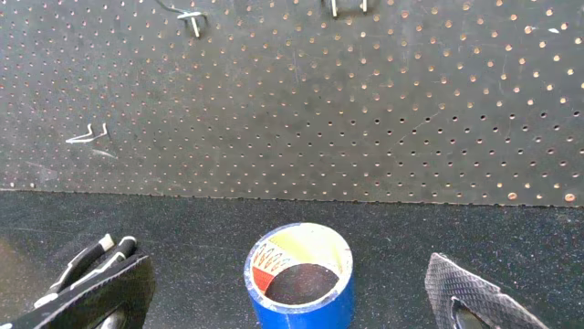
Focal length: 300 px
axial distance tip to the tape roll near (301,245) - 13.8 cm
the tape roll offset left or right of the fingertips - 0.7 cm right
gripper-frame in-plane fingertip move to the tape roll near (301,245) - 0.7 cm right, 12.3 cm down
